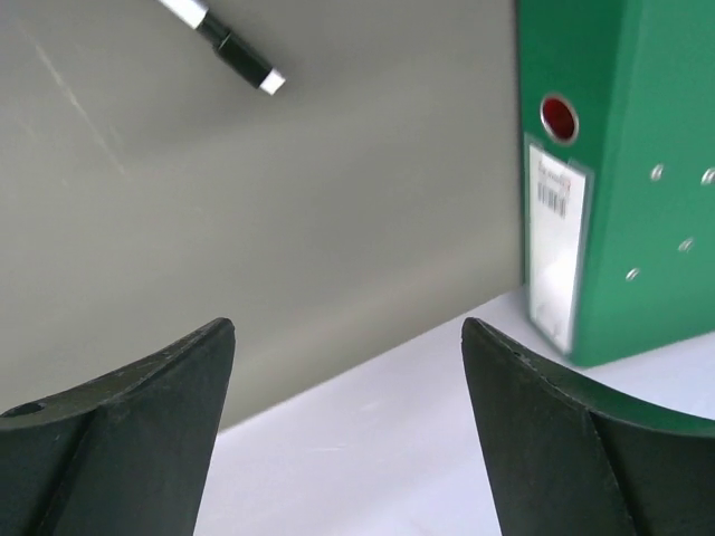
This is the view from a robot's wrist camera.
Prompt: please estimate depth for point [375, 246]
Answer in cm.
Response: 30.0 centimetres

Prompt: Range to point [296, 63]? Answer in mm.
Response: 208 millimetres

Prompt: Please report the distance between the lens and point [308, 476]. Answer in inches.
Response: 14.9 inches

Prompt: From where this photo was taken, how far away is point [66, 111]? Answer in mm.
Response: 184 millimetres

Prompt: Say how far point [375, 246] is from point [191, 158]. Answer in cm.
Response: 13.2 centimetres

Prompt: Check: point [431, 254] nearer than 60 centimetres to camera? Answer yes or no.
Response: yes

